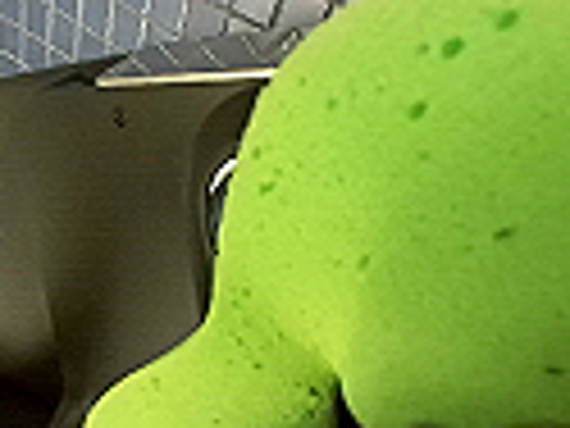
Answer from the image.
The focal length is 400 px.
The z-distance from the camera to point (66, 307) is 24.7 cm.
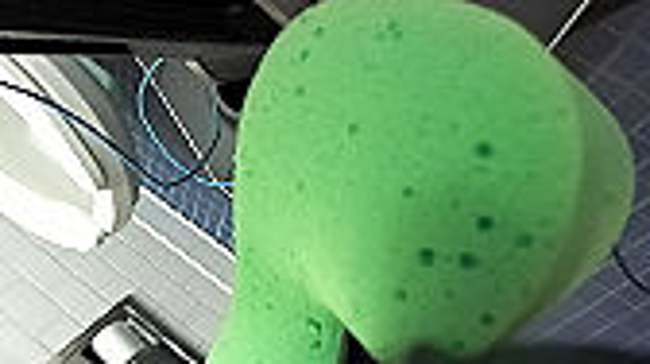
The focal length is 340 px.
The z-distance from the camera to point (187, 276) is 104.8 cm.
